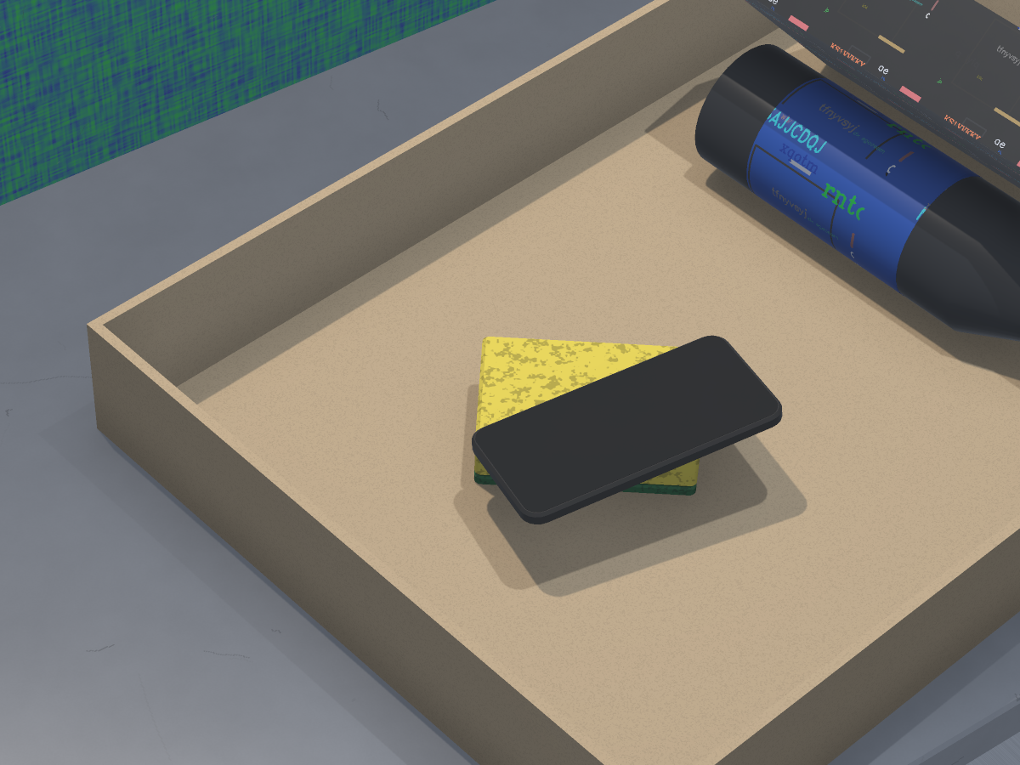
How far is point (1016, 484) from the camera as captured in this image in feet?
4.77

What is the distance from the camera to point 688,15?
1.64 metres

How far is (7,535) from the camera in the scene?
1.41 m

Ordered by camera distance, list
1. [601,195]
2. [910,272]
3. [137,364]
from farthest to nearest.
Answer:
[601,195] → [910,272] → [137,364]

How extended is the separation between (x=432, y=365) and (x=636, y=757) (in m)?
0.28

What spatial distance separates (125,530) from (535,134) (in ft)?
1.14

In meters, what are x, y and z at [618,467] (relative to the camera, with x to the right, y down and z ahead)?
(0.053, 0.041, 1.385)

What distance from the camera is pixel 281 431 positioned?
57.66 inches

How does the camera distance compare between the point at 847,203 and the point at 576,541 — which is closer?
the point at 576,541

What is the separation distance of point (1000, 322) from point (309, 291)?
367 millimetres

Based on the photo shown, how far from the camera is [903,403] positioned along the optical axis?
1.49 metres

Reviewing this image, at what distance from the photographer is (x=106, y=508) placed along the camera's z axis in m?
1.43

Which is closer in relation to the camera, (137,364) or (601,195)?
(137,364)

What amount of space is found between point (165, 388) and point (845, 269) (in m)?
0.40

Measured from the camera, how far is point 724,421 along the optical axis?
4.602ft

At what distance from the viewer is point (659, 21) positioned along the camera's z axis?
162.1 cm

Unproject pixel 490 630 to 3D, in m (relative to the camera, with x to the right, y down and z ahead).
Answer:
(-0.009, 0.120, 1.375)

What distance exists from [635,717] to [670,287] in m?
0.30

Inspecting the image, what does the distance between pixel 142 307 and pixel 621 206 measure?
0.31 metres

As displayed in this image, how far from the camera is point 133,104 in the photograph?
174.3 cm

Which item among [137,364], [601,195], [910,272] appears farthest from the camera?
[601,195]

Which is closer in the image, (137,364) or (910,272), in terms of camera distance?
(137,364)

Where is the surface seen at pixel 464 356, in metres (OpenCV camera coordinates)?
(-0.024, -0.014, 1.508)
